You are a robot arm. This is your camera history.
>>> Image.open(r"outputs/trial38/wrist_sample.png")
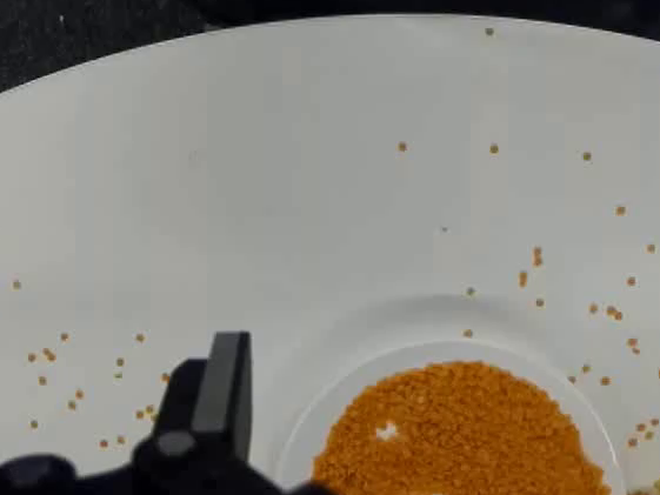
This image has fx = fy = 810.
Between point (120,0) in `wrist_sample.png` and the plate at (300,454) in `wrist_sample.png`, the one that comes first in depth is the plate at (300,454) in `wrist_sample.png`.
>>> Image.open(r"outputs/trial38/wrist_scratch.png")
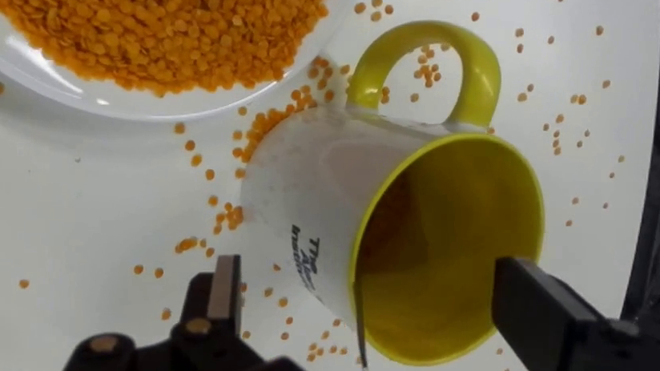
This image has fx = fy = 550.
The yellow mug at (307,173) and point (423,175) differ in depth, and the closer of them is the yellow mug at (307,173).
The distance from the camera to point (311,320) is 284 mm.
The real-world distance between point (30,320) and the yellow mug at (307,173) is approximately 130 mm.
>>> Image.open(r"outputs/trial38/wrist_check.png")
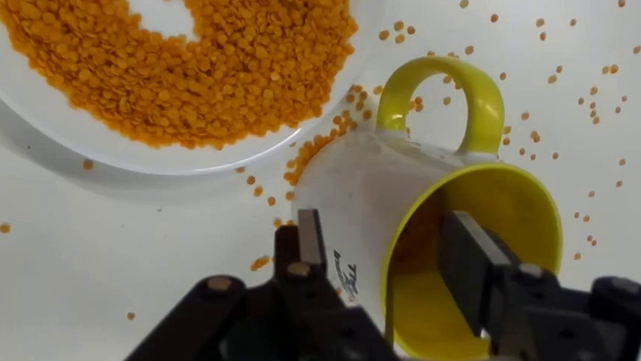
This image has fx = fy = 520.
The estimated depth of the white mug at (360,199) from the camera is 207 mm.
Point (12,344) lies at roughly 224 mm from the camera.
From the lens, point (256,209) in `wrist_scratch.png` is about 242 mm away.
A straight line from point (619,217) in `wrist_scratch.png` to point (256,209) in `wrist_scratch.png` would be 275 mm long.
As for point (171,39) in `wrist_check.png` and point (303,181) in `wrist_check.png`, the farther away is point (303,181) in `wrist_check.png`.
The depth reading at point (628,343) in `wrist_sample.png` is 439 mm.
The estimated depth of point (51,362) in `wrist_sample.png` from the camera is 445 mm.
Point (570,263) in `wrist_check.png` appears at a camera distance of 363 mm.
